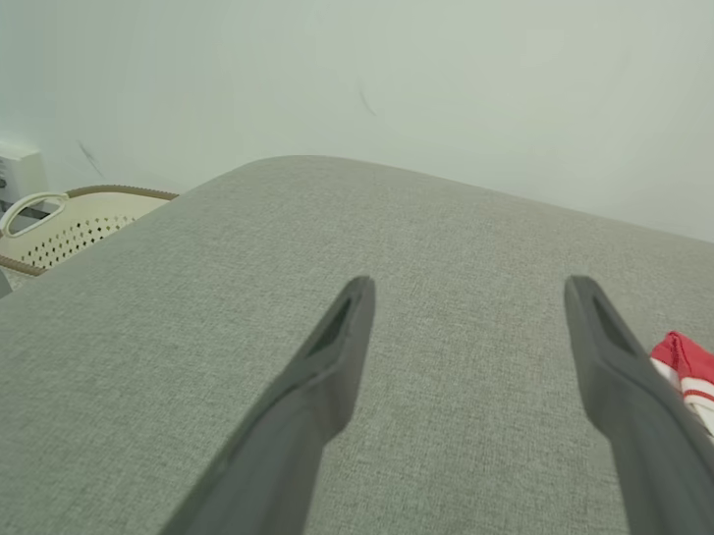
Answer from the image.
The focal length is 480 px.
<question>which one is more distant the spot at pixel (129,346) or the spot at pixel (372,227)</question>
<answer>spot at pixel (372,227)</answer>
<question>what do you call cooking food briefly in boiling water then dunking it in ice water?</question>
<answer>Blanching</answer>
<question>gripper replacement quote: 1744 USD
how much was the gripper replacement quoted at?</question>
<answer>It was quoted at 1744 USD.</answer>
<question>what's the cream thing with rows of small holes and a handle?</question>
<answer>A plastic basket</answer>
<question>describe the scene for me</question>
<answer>A wide grey fabric-covered surface fills most of the view, with a pale wall behind it. A cream perforated basket sits past its left edge, and some red and white cloth lies at the right. Two dark, blurry gripper fingers reach in from the bottom.</answer>
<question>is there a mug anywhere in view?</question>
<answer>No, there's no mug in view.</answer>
